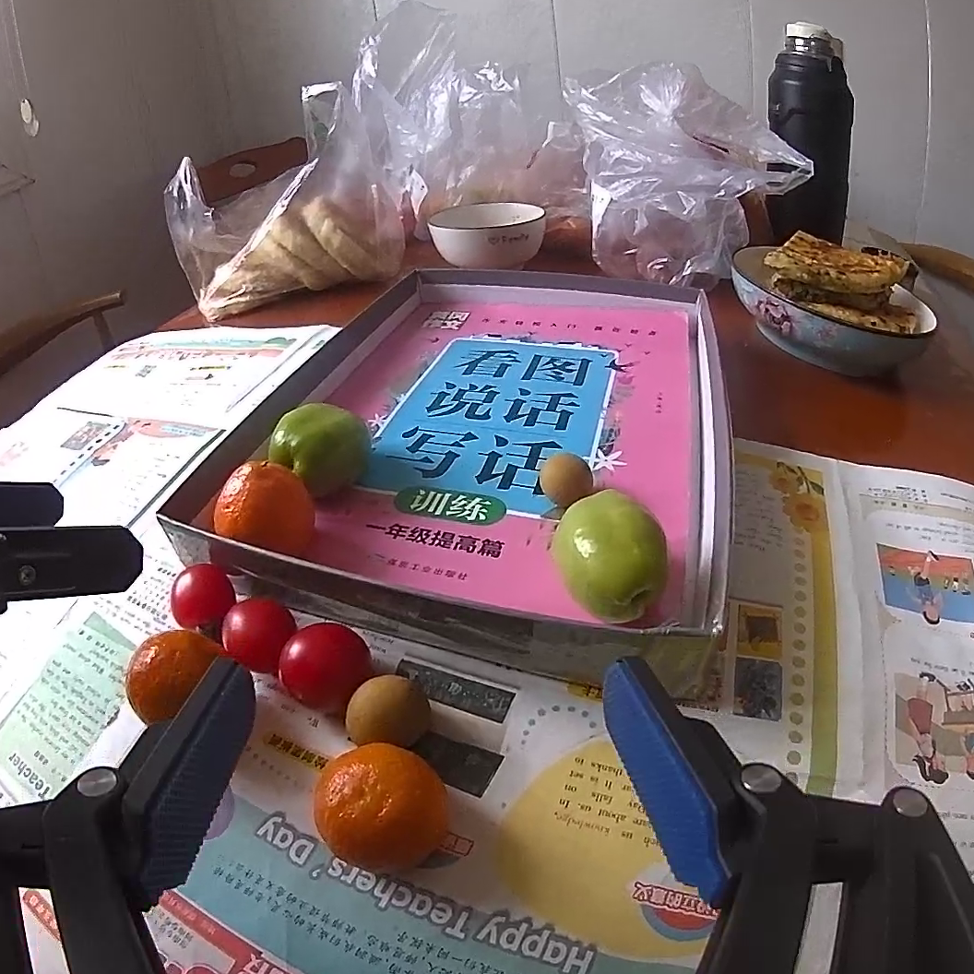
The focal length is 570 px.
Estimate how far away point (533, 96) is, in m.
0.425
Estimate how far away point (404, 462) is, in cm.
28.3
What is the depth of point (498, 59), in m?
0.893
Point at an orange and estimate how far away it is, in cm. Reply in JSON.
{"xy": [380, 807], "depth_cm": 13.5}
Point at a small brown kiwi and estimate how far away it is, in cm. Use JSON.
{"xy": [390, 707], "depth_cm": 16.9}
